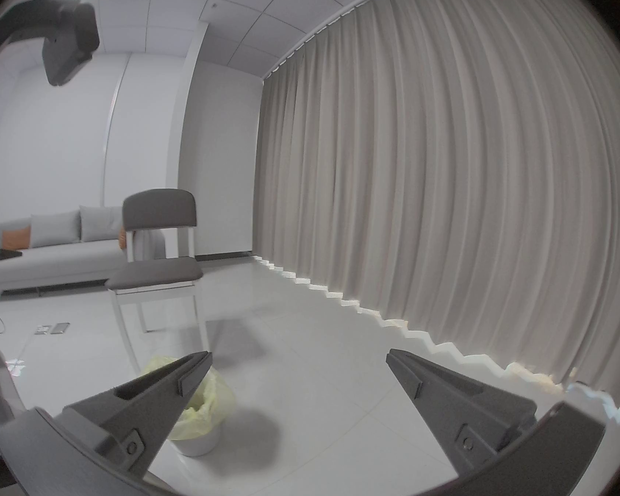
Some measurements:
is point (169, 272) more distant from the lens than point (461, 265)
No
the depth at point (221, 215)? Roughly is fine. Don't use digits.
Eight feet
In three-dimensional space, how far apart are point (283, 111) and point (169, 272)? Roughly is fine. Don't use digits.
Eight feet
Determine whether point (283, 111) is positioned farther from the camera than point (252, 254).
No
What's the depth to point (257, 227)? Roughly is fine. Don't use digits.
Nine feet
Is it more than 12 feet from the camera to point (231, 131)?
No
